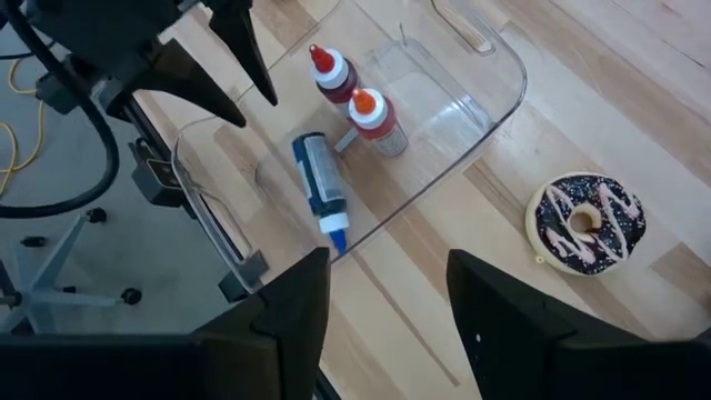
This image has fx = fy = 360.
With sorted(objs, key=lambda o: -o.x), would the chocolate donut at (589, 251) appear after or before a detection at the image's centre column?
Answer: before
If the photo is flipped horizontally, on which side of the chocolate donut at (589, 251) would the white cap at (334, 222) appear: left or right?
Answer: right
